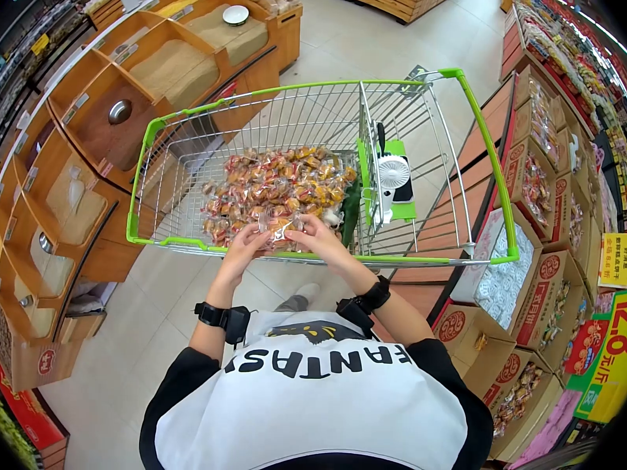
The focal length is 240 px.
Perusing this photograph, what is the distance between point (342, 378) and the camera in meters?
0.214

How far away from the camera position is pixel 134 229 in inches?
21.21

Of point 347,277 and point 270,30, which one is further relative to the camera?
point 270,30

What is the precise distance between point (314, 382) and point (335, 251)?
22.5cm

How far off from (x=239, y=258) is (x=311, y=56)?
6.217 feet

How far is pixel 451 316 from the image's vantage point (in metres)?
0.622

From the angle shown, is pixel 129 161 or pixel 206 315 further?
pixel 129 161

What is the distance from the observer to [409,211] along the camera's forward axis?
678mm

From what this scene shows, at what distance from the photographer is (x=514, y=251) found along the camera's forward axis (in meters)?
0.422

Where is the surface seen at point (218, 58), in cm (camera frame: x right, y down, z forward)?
(-42.6, -80.4, 81.6)

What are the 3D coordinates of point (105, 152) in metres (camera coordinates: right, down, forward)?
(-0.885, -0.340, 0.689)

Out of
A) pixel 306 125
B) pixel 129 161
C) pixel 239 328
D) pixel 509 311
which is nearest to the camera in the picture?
pixel 239 328

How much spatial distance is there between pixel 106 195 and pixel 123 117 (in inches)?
14.64

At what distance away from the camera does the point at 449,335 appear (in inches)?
22.49

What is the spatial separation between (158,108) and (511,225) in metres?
1.288

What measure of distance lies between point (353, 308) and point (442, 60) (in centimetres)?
249.9

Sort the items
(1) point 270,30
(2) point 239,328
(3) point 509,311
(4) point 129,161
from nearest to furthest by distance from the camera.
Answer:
(2) point 239,328 → (3) point 509,311 → (4) point 129,161 → (1) point 270,30

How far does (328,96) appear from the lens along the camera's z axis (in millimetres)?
1371

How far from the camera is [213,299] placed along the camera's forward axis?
377 mm

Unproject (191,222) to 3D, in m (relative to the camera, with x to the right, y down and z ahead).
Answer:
(-0.480, -0.044, 0.862)

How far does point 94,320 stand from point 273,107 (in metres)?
1.986

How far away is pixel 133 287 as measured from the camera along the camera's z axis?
1272mm

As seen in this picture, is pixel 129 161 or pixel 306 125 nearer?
pixel 129 161
